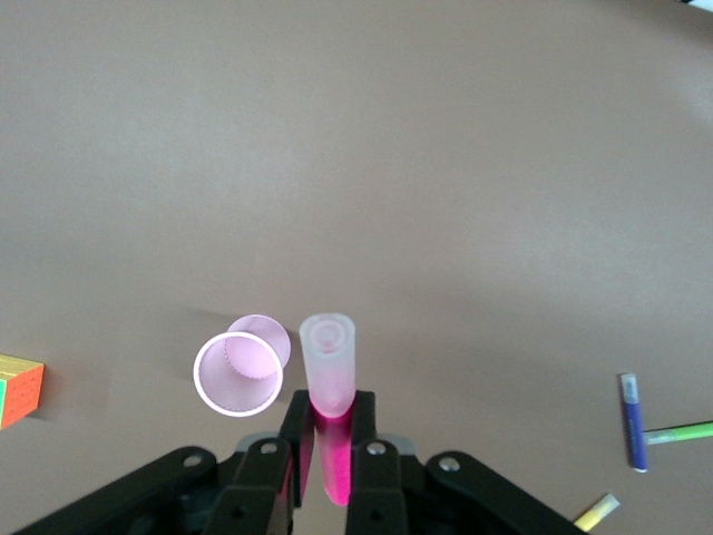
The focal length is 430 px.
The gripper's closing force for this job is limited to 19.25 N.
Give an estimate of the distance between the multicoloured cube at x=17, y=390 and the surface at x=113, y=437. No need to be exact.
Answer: About 12 centimetres.
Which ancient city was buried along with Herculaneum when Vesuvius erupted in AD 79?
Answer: Pompeii was buried in that eruption.
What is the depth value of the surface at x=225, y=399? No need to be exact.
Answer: About 46 centimetres.
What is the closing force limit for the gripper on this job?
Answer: The closing force limit is 19.25 N.
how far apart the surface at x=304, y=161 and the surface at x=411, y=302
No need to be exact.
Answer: About 21 centimetres.
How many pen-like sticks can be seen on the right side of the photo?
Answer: Three of them
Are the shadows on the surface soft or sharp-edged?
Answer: Mostly soft
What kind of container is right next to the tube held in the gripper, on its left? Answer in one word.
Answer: Cup
